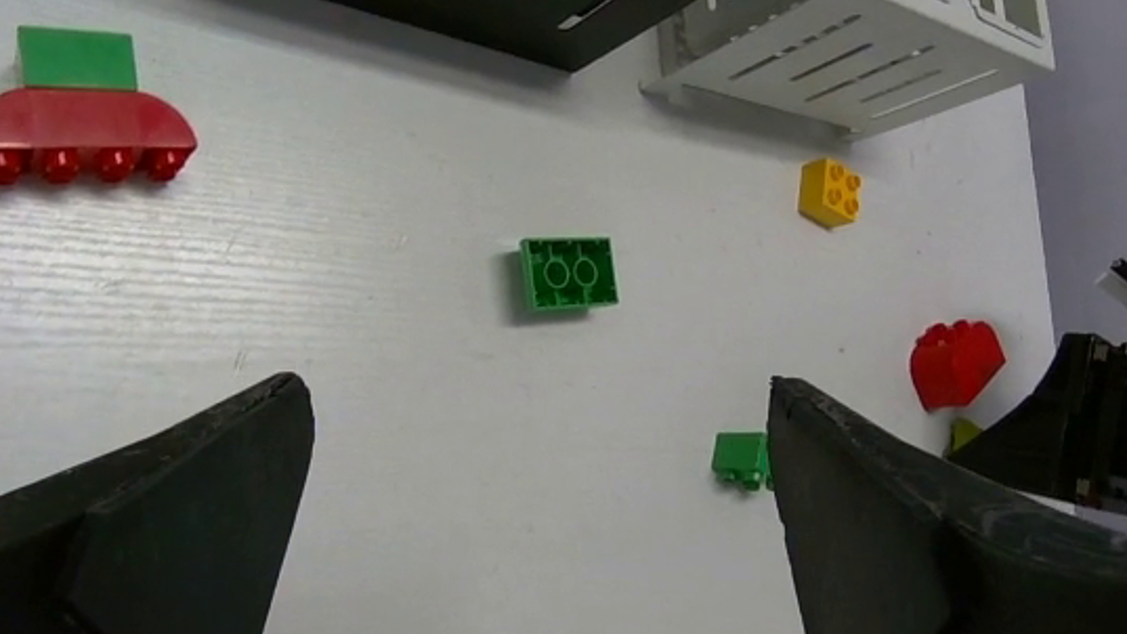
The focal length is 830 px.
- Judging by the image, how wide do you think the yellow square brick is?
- 38 mm
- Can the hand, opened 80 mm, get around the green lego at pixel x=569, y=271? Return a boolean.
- true
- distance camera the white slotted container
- 366 mm
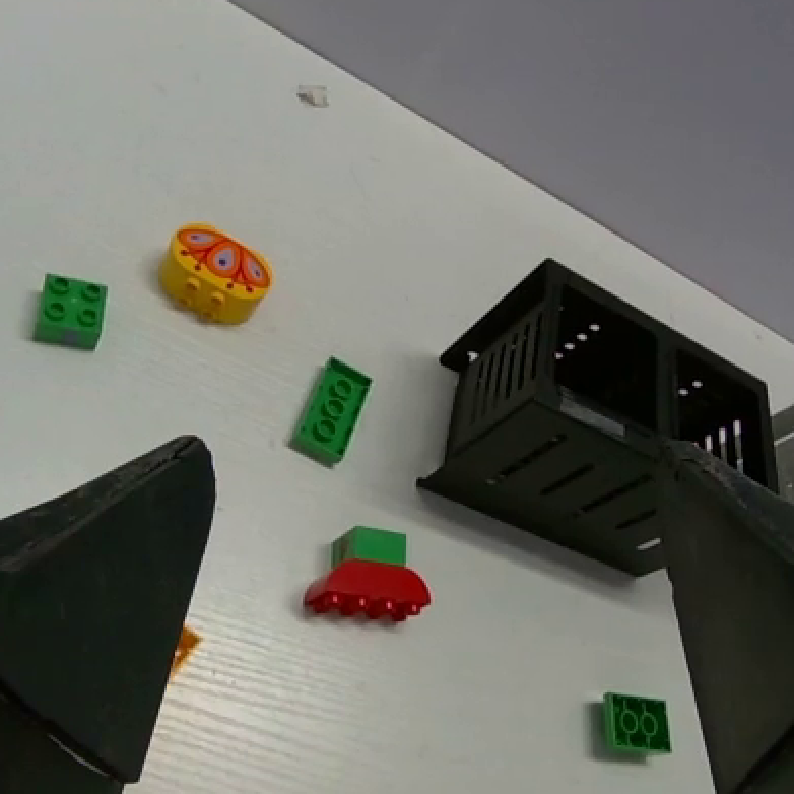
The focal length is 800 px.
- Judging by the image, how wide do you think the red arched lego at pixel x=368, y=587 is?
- 28 mm
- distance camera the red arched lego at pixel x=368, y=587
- 426 mm
